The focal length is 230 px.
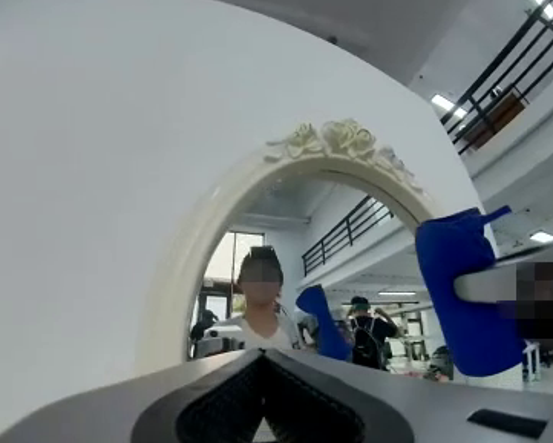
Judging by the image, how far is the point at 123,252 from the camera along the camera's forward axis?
8.82 inches

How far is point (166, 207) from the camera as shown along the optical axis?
262mm

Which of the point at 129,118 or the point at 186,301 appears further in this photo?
the point at 129,118

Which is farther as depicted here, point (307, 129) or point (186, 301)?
point (307, 129)

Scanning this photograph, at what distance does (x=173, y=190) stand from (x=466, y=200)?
672 millimetres

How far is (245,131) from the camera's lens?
35.8 cm

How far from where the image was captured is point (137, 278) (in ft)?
0.711

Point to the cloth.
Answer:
(477, 334)

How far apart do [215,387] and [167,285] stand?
180mm

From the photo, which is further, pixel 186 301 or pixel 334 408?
pixel 186 301

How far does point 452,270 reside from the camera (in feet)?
0.547

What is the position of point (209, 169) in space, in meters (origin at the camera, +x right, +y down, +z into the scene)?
(-0.091, -0.072, 0.305)

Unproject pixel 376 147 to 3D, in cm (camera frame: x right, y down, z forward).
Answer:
(17.8, -13.2, 39.1)

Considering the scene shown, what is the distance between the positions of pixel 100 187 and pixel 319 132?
1.100ft

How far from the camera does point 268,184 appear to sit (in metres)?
0.332

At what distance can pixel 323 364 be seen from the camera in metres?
0.089

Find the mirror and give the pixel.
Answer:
(273,261)

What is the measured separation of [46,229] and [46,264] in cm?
4.6

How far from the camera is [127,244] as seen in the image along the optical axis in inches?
9.03
